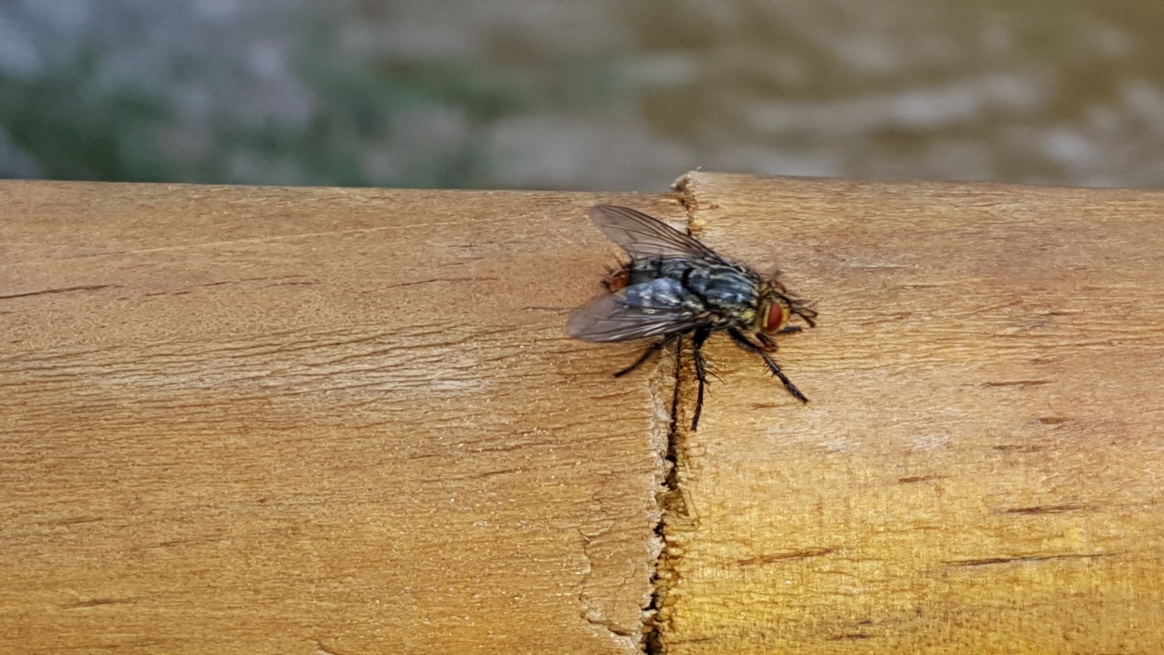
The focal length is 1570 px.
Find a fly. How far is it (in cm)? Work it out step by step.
Location: (683, 298)
Edge pixels: (611, 273), (811, 326)
Apparent span = √((811 - 611)² + (326 - 273)²) = 207 px
Physical span ≈ 1.2 cm
Distance from the camera = focal length × physical span / apparent span = 1570 × 1.2 / 207 = 9.1 cm
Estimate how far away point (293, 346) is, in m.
0.084
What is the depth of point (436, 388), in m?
0.084
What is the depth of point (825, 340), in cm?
8.6
